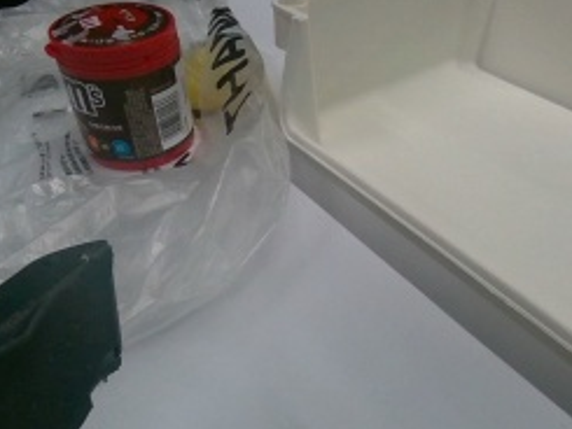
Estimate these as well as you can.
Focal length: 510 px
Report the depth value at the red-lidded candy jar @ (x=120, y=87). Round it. Around 26cm.
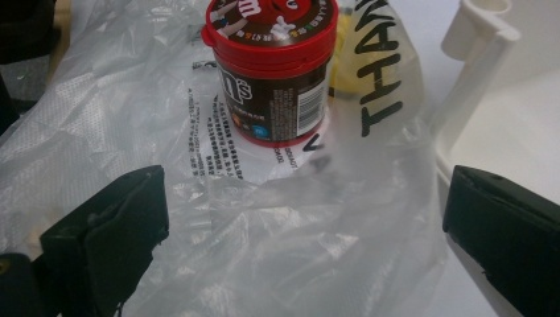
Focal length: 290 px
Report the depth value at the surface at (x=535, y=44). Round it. Around 17cm.
